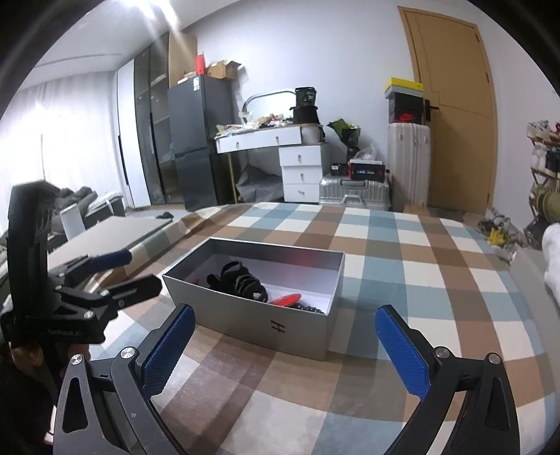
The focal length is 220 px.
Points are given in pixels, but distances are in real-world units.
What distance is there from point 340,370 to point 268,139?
1.721 metres

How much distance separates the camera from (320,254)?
9.41 inches

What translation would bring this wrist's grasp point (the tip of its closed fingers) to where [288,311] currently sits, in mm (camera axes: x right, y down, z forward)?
(1, 16, 32)

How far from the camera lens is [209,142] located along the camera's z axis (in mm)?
1792

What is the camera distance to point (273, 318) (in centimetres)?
17.1

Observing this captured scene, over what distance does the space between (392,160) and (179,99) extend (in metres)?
2.044

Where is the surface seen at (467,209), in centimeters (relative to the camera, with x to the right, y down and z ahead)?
(180.9, -33.7, 157.6)

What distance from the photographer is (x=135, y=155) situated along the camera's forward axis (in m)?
2.243

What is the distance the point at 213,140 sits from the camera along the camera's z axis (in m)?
1.827

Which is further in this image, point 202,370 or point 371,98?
point 371,98

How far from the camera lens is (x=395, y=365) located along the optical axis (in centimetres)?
7.8

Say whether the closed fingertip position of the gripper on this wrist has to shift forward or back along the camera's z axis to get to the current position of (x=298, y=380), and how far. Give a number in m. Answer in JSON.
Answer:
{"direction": "forward", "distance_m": 0.033}

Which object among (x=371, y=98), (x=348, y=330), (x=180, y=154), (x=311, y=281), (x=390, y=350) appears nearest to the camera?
(x=390, y=350)

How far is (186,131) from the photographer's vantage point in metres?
1.761

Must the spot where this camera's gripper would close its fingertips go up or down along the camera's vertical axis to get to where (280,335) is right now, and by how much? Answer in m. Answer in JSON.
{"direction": "down", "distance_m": 0.046}

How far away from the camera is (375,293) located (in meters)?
0.255

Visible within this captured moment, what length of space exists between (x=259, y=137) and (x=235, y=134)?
249 mm

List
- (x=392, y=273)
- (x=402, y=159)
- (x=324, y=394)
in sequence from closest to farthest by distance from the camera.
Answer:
1. (x=324, y=394)
2. (x=392, y=273)
3. (x=402, y=159)

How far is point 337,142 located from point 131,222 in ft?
5.987

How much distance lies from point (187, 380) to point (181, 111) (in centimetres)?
229.4

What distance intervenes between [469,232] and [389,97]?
156.3 cm

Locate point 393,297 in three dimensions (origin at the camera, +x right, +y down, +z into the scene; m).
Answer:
(0.135, 0.069, 0.243)

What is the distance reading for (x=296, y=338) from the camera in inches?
6.80

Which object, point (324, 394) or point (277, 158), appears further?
point (277, 158)

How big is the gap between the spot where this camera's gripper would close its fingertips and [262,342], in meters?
0.093

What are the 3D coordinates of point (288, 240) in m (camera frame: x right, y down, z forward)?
(0.003, -0.005, 0.408)
